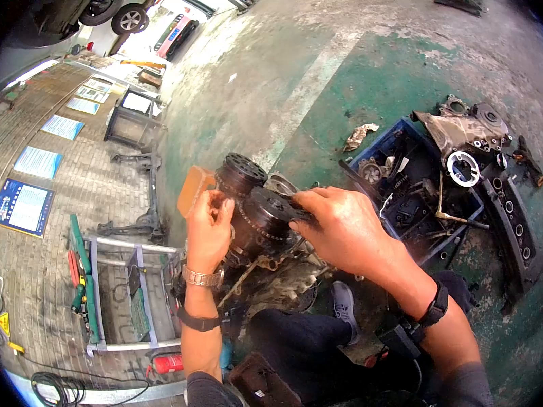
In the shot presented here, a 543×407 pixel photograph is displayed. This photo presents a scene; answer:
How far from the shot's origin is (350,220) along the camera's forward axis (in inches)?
7.74

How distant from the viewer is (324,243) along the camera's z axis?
212mm

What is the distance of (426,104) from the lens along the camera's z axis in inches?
24.08

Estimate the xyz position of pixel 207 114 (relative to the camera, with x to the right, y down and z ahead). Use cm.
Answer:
(-61.4, -84.2, 179.2)

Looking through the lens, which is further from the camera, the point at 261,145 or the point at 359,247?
the point at 261,145

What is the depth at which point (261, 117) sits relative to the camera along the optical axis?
1254 mm

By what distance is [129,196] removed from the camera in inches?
77.35

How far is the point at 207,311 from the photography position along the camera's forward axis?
0.924 feet

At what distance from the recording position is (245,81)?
60.16 inches

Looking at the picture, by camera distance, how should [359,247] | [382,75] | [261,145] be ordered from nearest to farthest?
[359,247] < [382,75] < [261,145]

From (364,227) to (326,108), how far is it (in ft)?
3.010

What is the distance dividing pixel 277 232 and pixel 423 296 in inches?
8.33

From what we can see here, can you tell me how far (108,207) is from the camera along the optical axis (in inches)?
62.93

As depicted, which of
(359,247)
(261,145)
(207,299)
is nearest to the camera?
(359,247)

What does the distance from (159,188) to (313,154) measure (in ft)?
6.408

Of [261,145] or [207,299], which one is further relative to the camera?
[261,145]

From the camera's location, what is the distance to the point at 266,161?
1.150 metres

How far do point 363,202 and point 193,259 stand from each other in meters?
0.232

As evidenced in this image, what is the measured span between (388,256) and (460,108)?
30.78 inches

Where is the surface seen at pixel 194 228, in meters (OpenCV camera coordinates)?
(-0.106, 0.034, 0.273)

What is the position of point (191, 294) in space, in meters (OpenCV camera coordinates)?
(-0.121, 0.135, 0.275)

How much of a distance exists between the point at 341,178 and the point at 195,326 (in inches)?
28.99
